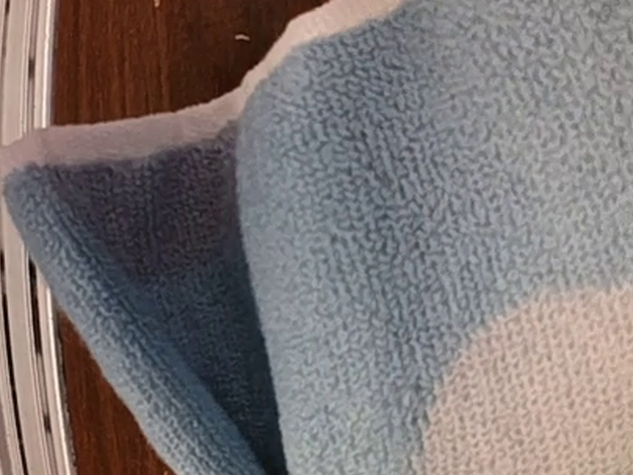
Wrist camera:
Can you see whether the surface at (13, 176) or the surface at (94, 406) is farther from the camera?
The surface at (94, 406).

Quick one: the surface at (419, 413) nearer the lens than the surface at (68, 442)? Yes or no?
Yes.

hey which is further back, the surface at (90, 259) or the surface at (30, 351)
The surface at (30, 351).

In the actual world, the surface at (30, 351) is how far from the surface at (90, 259)?
4.6 inches.

